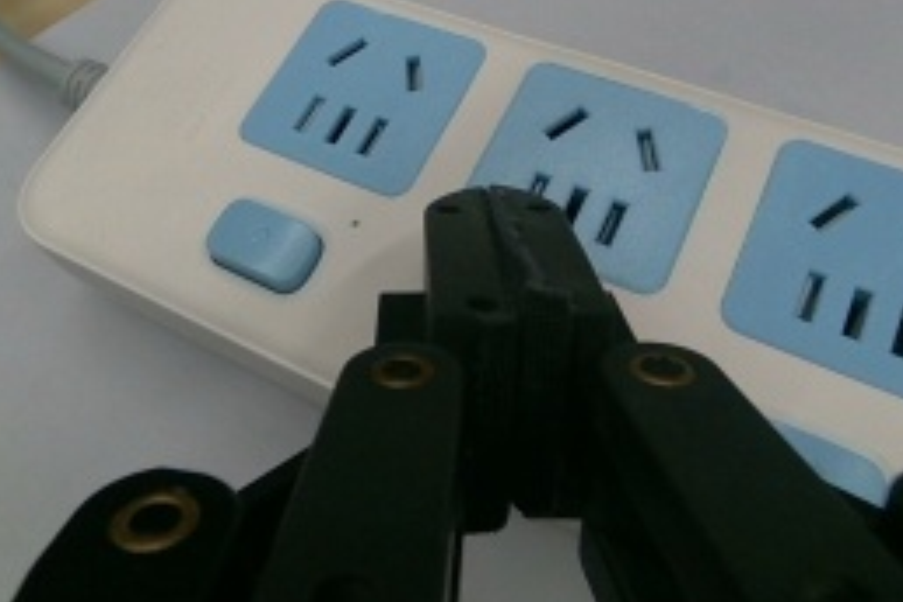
If x increases rightward in the image, is the image x of the blue button located at (267,250) minus the image x of the power strip positive or negative? Answer: negative
To put the power strip dead centre, is aiming the camera a bit more to the left the correct fix? Answer: no
Suppose the blue button located at (267,250) gets bumped rightward in the photo. Does that move it toward the centre? Answer: yes
